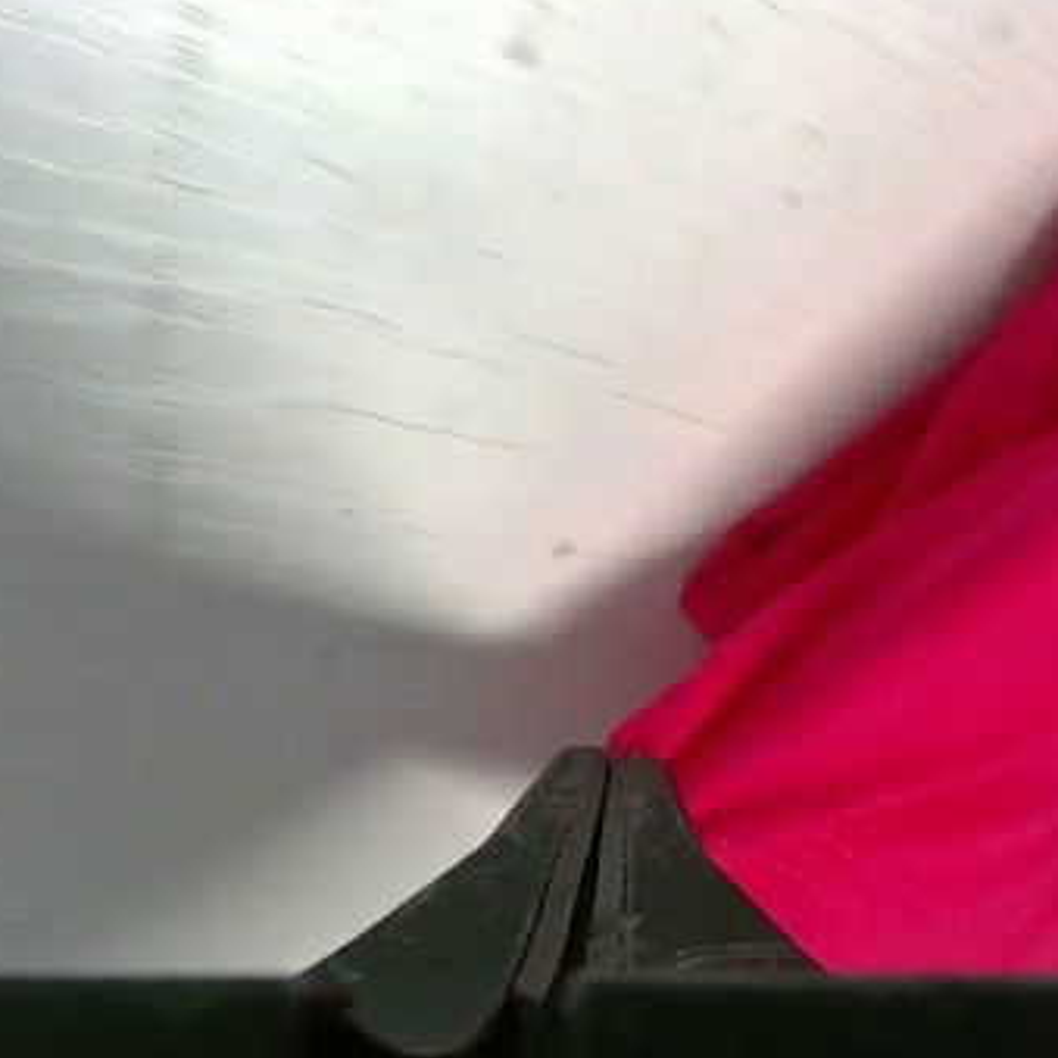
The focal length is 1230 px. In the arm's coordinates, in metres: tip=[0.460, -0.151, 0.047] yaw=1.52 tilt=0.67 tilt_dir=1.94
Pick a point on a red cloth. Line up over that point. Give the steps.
Red cloth: pixel (950, 744)
Going straight down, the gripper lands at: (493, 667)
Offset right in the image ≈ 0.050 m
Offset up in the image ≈ -0.012 m
Image right, in the arm's axes = (cos(yaw), sin(yaw)) = (cos(1.52), sin(1.52)) = (0.051, 0.999)
Image up, in the arm's axes = (-sin(yaw), cos(yaw)) = (-0.999, 0.051)
Move = offset right * image right + offset up * image up = 0.050 * (0.051, 0.999) + (-0.012) * (-0.999, 0.051) = (0.015, 0.049) m
Goal = tip + move = (0.460, -0.151) + (0.015, 0.049) = (0.475, -0.102) m
Distance to move = sqrt(0.015^2 + 0.049^2) = 0.051 m
Lined up to begin with (within 0.02 m)? 0.051 >= 0.02, so no
